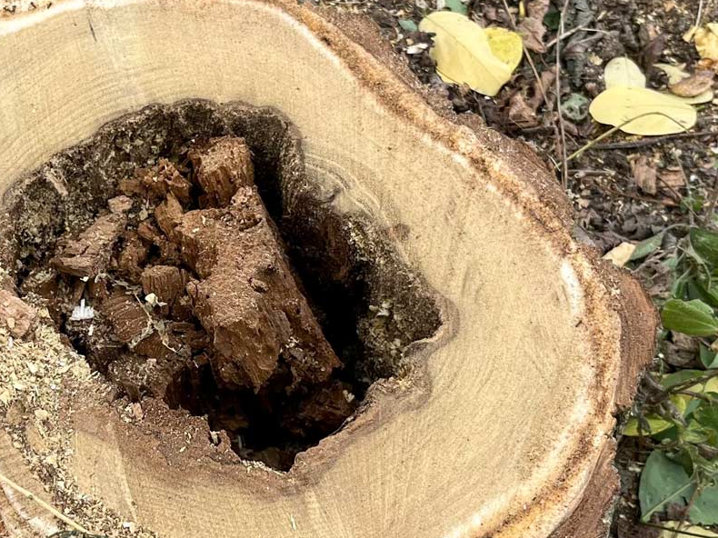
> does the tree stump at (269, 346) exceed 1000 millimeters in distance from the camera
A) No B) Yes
A
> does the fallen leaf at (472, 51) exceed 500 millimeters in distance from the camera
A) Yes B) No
A
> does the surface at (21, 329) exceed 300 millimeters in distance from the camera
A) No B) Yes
B
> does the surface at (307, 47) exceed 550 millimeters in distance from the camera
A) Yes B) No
A
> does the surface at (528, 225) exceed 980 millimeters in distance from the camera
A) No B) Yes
A
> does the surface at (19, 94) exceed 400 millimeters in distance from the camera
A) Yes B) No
A
